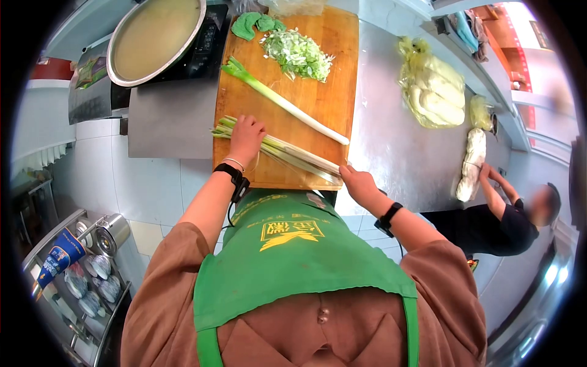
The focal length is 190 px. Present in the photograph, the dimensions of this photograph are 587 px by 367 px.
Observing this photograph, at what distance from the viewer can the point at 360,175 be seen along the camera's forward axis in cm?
46.9

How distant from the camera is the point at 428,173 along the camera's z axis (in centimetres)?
74.6

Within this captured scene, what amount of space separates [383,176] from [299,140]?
0.37 metres

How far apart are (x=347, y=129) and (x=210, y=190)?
0.45m

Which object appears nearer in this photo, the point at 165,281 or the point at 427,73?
the point at 165,281

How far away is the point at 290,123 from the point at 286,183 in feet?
0.62

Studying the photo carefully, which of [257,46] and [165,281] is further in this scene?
[257,46]

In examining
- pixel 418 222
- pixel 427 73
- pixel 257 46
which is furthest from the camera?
pixel 427 73

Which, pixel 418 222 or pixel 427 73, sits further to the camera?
pixel 427 73

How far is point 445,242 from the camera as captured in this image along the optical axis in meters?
0.27

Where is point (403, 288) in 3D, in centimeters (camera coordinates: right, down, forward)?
(11.2, 11.1, 15.5)

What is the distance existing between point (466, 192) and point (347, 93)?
1.00 m

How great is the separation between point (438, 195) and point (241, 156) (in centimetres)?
99.3

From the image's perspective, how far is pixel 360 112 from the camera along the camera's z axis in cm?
61.7

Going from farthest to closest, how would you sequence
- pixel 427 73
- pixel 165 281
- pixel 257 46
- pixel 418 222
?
pixel 427 73
pixel 257 46
pixel 418 222
pixel 165 281

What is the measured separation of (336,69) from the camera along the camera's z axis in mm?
519

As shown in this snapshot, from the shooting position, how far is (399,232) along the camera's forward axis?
38.0 cm

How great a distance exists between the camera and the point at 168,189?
1.22m

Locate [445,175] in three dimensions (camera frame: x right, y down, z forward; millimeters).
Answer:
(800, -48, 786)

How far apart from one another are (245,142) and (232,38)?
34.7cm

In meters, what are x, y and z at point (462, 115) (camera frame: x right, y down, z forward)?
(0.795, -0.329, 0.600)

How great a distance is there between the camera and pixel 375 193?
0.44m

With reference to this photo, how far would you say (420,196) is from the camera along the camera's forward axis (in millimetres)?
783
